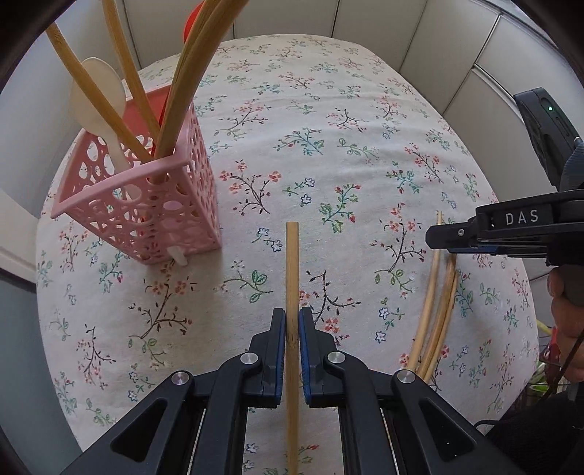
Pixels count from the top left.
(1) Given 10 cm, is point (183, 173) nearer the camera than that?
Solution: Yes.
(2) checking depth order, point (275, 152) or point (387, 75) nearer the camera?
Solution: In the comparison between point (275, 152) and point (387, 75), the closer to the camera is point (275, 152).
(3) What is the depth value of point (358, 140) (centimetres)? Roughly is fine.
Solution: Looking through the camera, point (358, 140) is about 22 cm away.
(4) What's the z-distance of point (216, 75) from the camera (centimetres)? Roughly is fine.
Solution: Point (216, 75) lies at roughly 26 cm from the camera.
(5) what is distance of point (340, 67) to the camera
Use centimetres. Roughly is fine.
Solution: Point (340, 67) has a depth from the camera of 29 cm.
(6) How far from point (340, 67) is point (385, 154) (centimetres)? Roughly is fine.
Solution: The vector from point (385, 154) to point (340, 67) has a length of 24 cm.
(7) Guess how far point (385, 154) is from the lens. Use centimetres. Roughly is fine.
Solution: Point (385, 154) sits 21 cm from the camera.
